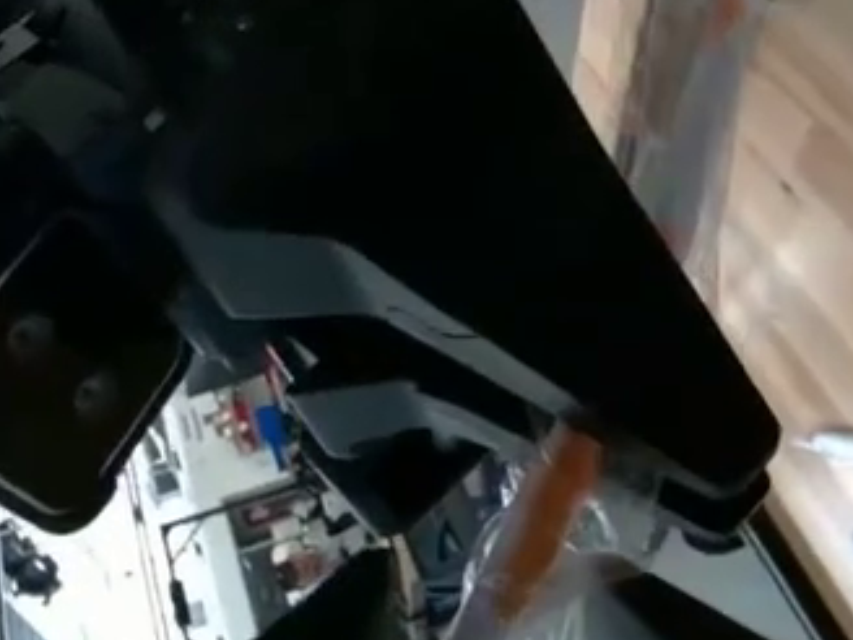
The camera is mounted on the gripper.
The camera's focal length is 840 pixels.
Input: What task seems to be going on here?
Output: The gripper seems to be handling a clear plastic package with something orange in it.
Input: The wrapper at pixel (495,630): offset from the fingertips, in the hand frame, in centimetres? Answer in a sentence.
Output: The hand-frame displacement from the fingertips to the wrapper at pixel (495,630) is 0.3 centimetres to the left, 0.1 centimetres down and 0.8 centimetres back.
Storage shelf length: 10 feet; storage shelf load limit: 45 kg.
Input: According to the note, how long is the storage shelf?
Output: The storage shelf is 10 feet long.
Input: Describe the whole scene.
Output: Large black and grey gripper parts fill much of the view, with a clear plastic package showing something orange near the lower middle. A light wooden surface runs along the right side. At the lower left, a bright, cluttered room with assorted items can be seen in the background.
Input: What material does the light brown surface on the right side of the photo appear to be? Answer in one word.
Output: Wood
